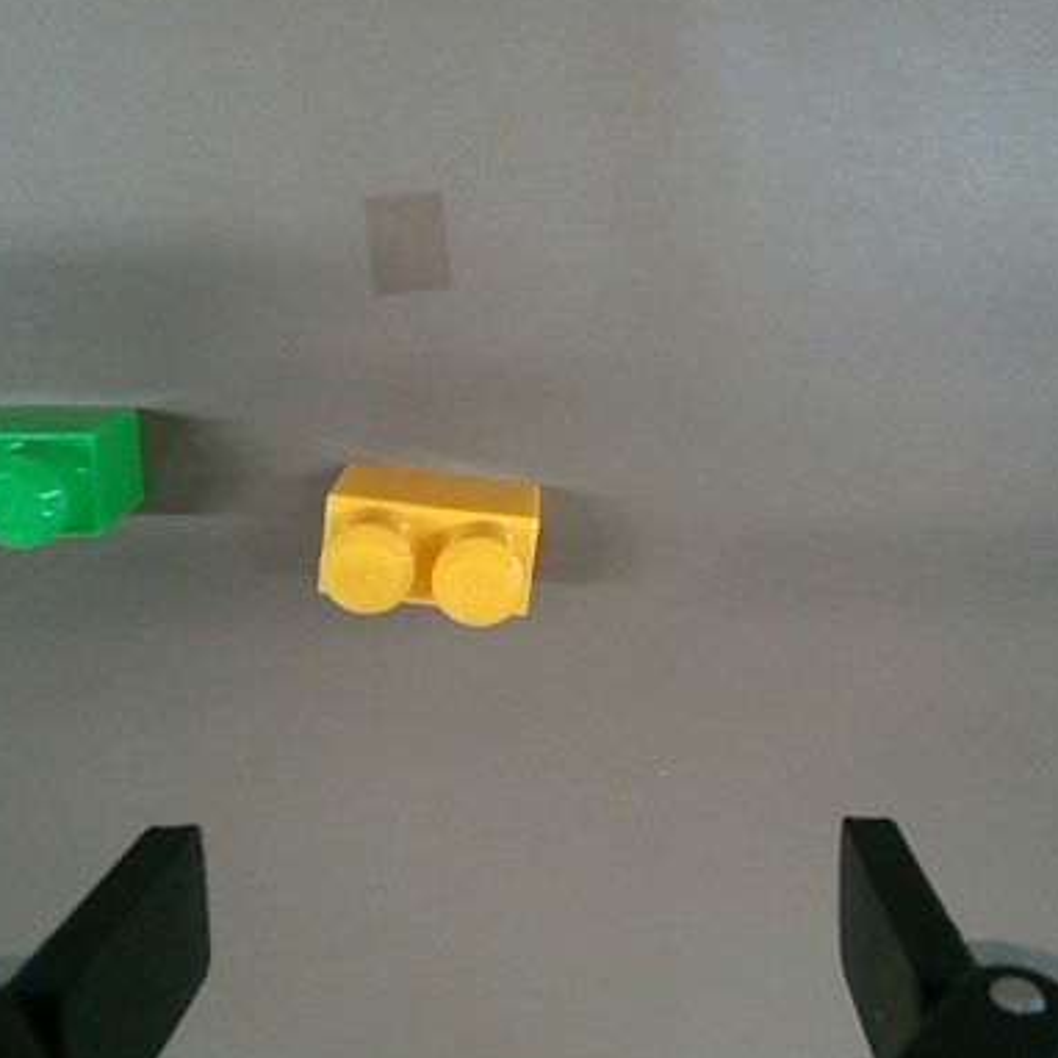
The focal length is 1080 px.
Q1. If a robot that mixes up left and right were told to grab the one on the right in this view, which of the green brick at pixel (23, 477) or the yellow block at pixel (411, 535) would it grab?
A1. the green brick

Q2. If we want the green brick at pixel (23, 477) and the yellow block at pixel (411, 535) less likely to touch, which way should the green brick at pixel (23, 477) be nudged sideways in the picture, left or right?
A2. left

